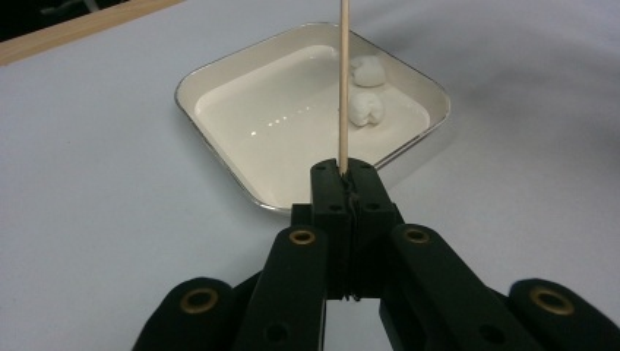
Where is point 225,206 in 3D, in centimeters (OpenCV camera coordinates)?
(-5.0, 1.8, 18.9)

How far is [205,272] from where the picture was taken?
0.543 feet

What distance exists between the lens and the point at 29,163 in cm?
21.6

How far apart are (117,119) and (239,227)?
0.461 ft

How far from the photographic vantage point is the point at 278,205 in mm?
187

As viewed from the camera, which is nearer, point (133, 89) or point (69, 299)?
point (69, 299)

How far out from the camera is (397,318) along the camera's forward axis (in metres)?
0.071

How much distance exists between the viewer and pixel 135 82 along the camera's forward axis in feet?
0.868

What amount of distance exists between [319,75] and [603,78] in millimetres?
221

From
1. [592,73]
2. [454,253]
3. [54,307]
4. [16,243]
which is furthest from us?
[592,73]

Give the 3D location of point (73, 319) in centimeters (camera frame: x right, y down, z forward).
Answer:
(-11.6, 7.0, 15.4)

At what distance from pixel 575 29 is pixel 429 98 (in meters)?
0.186

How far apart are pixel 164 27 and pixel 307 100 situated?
0.187 meters

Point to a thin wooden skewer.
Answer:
[344, 88]

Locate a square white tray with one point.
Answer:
(221,142)

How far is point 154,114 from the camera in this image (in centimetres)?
24.0

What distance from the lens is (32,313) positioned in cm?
15.7

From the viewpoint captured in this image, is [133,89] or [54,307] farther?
[133,89]

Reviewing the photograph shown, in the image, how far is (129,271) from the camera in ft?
0.550
